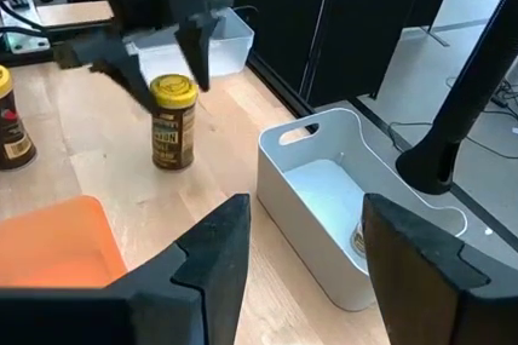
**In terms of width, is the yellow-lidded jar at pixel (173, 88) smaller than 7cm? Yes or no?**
yes

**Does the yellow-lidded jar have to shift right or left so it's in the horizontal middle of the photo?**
right

